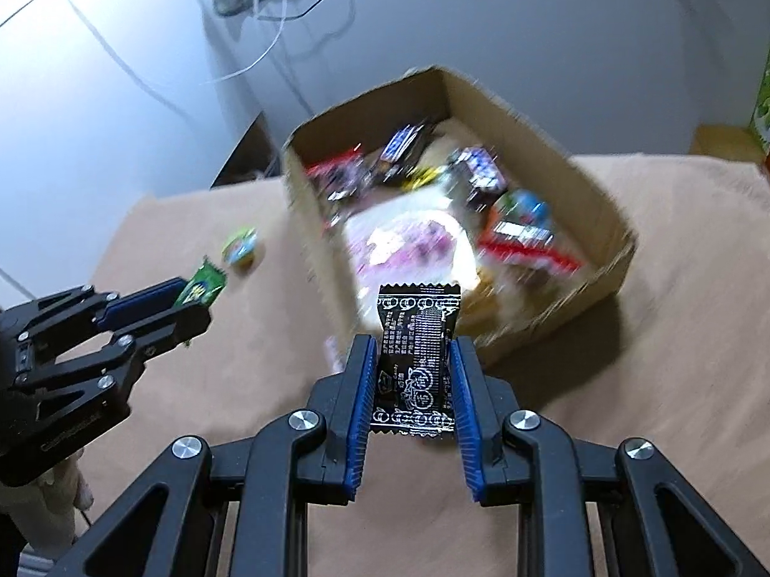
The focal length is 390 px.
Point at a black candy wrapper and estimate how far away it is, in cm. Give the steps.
Pixel: (419, 361)
Edges: (413, 436), (419, 282)
Span in pixels = √((419 − 413)² + (436 − 282)²) = 154 px
Physical span ≈ 5.1 cm
Distance from the camera = focal length × physical span ÷ span in pixels = 390 × 5.1 ÷ 154 = 12.9 cm
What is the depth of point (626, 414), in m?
0.181
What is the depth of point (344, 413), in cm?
8.3
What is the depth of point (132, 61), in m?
0.468
